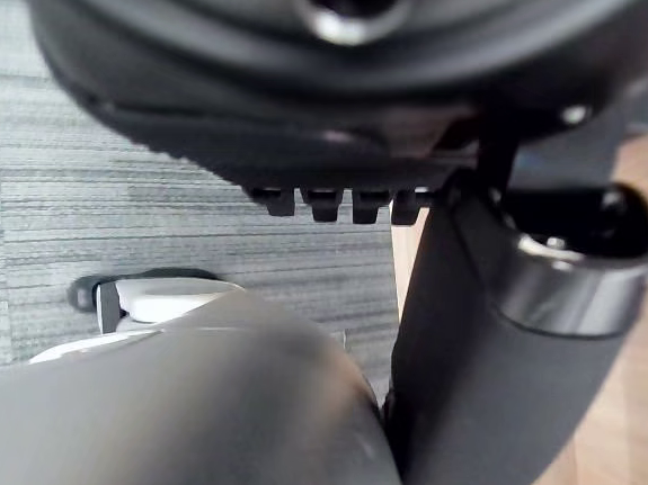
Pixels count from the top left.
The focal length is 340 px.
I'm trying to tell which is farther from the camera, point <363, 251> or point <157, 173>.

point <363, 251>

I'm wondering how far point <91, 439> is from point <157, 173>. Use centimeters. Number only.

54.3

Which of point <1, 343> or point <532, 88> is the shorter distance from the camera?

point <532, 88>

